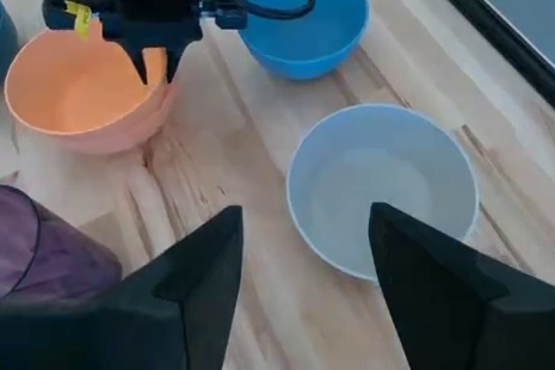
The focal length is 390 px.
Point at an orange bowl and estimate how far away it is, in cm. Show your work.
Position in the image: (80, 99)
Opposite edges: (18, 56), (165, 120)
Size in the image = √((165 − 18)² + (120 − 56)²) = 160 px
Actual size ≈ 17.4 cm
Distance from the camera = focal length × actual size ÷ size in the image = 390 × 17.4 ÷ 160 = 42.4 cm
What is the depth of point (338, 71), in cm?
47.7
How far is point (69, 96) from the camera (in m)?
0.465
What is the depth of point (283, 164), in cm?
43.2
